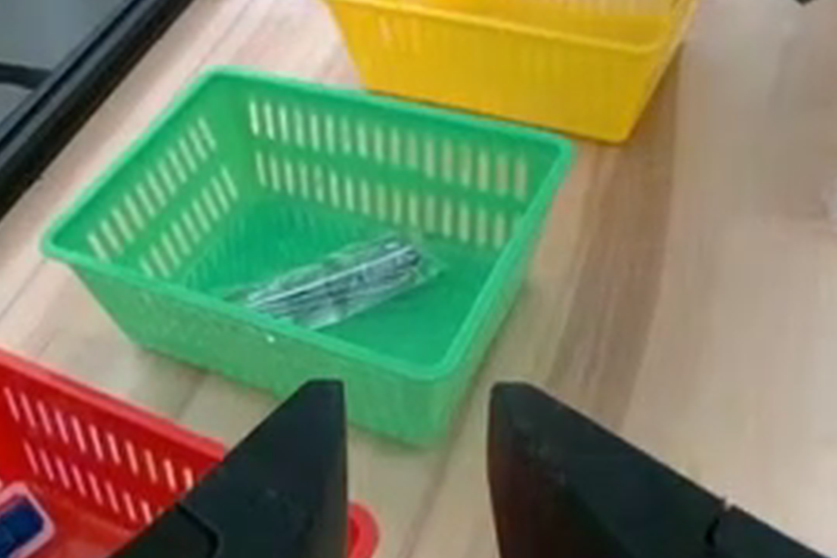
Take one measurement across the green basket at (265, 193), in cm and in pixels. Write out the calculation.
Real size ≈ 11.7 cm
Edges: (237, 384), (347, 91)
Size in the image = sqrt((347 - 237)^2 + (384 - 91)^2) = 313 px
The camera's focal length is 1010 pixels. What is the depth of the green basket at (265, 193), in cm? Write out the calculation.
Depth = focal length * real size / size in the image = 1010 * 11.7 / 313 = 37.8 cm
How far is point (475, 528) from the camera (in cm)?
30.2
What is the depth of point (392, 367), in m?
0.280
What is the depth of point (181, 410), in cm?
35.0
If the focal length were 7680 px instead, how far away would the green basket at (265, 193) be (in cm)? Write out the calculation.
Depth = focal length * real size / size in the image = 7680 * 11.7 / 313 = 287.1 cm
